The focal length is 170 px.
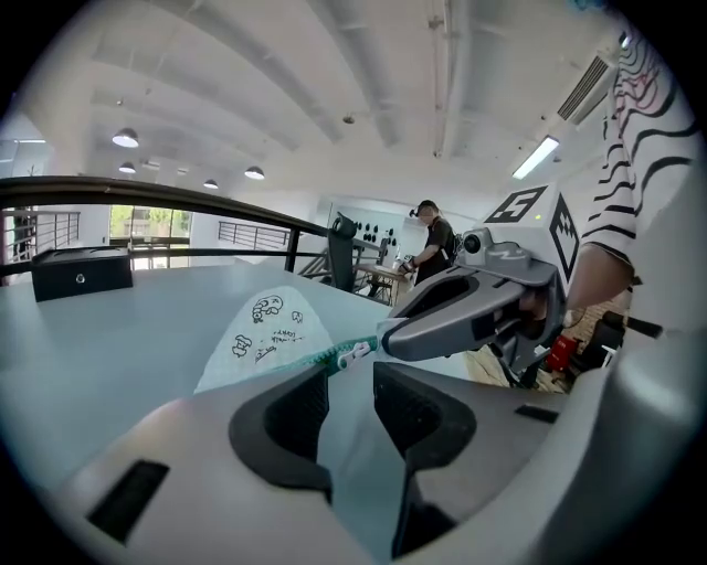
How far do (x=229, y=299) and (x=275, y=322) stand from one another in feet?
0.771

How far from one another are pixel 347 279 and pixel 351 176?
386.9cm

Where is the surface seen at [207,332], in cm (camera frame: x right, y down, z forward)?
(-22.8, 7.9, 20.7)

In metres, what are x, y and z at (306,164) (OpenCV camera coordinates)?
(-1.384, -3.508, 4.297)

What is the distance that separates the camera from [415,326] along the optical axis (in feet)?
0.361

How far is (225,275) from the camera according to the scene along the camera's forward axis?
47.3cm

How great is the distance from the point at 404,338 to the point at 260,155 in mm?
6591

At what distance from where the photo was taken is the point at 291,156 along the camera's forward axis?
4342 millimetres

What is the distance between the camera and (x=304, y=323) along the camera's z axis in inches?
8.32

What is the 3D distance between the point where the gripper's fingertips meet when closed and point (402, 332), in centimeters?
3.2

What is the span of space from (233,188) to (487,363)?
807.2 cm

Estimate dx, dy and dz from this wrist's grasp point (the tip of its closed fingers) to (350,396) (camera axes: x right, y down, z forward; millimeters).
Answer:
(-11, 83, 67)

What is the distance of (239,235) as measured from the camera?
537.9 cm

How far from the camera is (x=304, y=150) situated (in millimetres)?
4184

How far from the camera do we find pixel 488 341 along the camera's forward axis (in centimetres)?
9.5

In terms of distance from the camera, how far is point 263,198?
4932 mm

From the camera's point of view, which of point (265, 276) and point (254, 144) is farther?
point (254, 144)

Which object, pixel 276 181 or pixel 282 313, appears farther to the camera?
pixel 276 181

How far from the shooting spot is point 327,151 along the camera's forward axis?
403.7 cm

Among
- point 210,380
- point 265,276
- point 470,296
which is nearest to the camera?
point 470,296

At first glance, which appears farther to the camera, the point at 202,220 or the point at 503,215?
the point at 202,220

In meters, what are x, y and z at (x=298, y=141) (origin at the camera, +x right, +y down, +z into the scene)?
(-1.560, -4.060, 3.858)

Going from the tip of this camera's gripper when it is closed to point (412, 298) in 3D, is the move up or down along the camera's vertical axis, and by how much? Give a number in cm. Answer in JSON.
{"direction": "up", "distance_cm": 3.8}

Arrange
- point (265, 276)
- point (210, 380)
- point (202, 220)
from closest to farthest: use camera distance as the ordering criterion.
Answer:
1. point (210, 380)
2. point (265, 276)
3. point (202, 220)

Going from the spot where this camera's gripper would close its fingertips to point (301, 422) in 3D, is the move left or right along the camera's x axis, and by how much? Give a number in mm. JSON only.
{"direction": "left", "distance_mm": 35}

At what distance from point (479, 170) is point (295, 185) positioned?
498.5 centimetres

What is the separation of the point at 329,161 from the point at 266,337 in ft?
17.272
